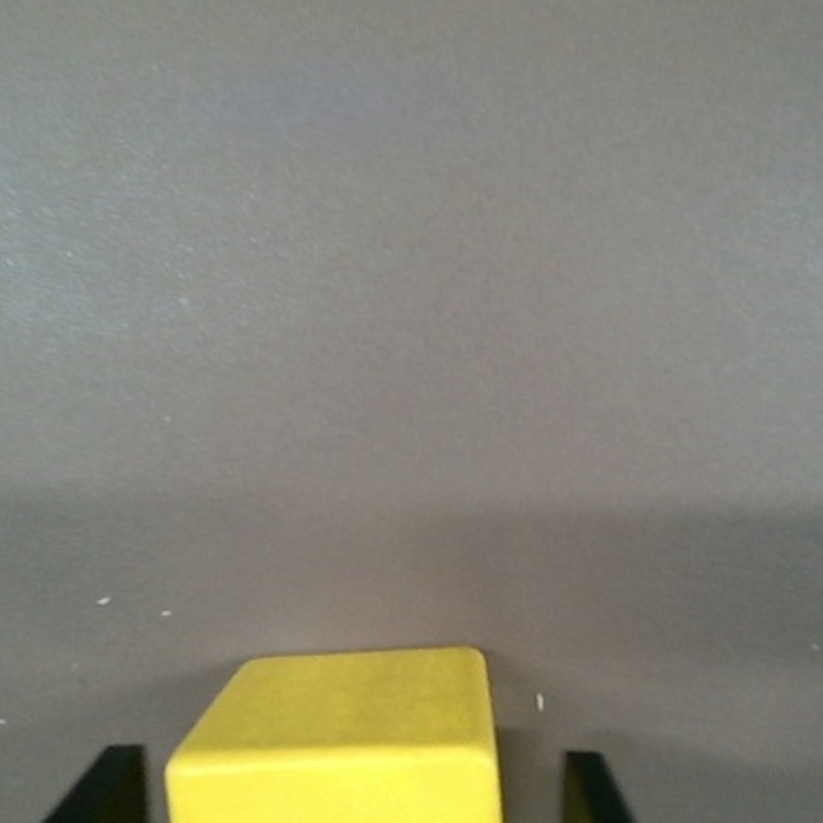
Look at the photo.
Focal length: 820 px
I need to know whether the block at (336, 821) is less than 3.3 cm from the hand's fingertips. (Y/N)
N
